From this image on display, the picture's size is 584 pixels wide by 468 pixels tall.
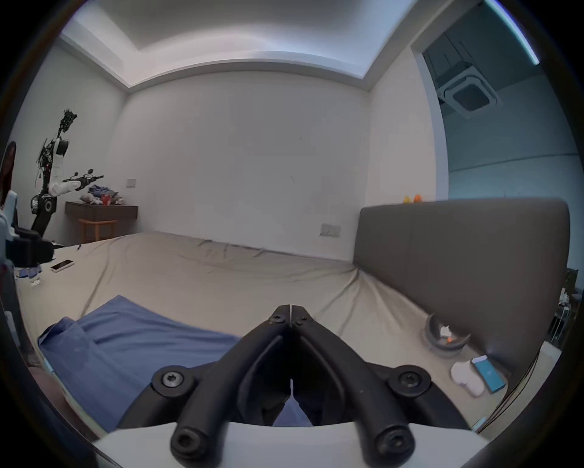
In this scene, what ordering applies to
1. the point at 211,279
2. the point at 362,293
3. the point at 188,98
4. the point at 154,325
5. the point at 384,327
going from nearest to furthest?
the point at 154,325 → the point at 384,327 → the point at 211,279 → the point at 362,293 → the point at 188,98

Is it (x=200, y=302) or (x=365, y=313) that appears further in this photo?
(x=365, y=313)

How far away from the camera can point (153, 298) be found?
440 millimetres

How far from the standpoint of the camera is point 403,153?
91.0cm

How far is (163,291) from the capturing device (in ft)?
1.66

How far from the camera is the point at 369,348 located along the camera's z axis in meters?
0.40

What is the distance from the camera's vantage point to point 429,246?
1.965ft

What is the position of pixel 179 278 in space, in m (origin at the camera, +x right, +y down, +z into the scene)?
(-0.497, 0.195, 0.640)

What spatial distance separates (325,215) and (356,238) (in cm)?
34.1

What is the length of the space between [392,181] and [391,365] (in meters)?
1.11

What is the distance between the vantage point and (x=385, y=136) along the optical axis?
1.13m

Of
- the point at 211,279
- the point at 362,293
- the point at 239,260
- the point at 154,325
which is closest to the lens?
the point at 154,325

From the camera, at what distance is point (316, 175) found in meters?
1.41

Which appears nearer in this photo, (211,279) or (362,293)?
(211,279)

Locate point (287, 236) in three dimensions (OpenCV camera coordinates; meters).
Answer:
(-0.037, 0.020, 1.458)

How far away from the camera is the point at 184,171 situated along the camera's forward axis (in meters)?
1.35

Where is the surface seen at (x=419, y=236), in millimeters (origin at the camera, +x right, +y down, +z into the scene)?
(603, 11, 676)

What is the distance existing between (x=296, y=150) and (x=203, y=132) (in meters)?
0.91

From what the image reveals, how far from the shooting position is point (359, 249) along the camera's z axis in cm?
134.4

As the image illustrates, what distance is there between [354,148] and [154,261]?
1.74 m

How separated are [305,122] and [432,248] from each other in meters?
1.41

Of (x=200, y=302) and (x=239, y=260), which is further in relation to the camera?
(x=239, y=260)

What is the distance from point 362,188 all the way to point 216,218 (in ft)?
4.33
